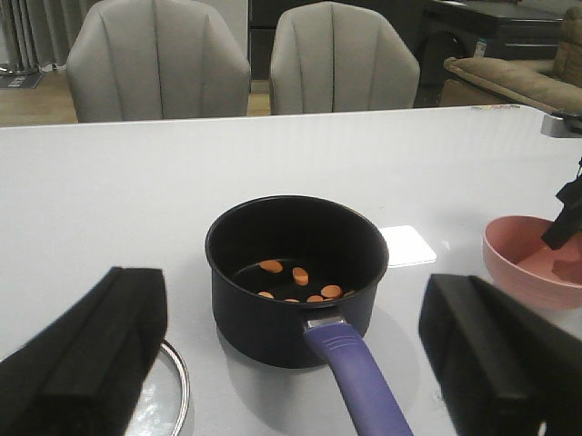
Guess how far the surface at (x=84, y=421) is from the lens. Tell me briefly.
67 mm or so.
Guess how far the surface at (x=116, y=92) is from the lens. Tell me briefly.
1234 mm or so.
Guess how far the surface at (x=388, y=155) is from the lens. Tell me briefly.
810 mm or so.
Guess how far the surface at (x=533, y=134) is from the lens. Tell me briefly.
951 mm or so.
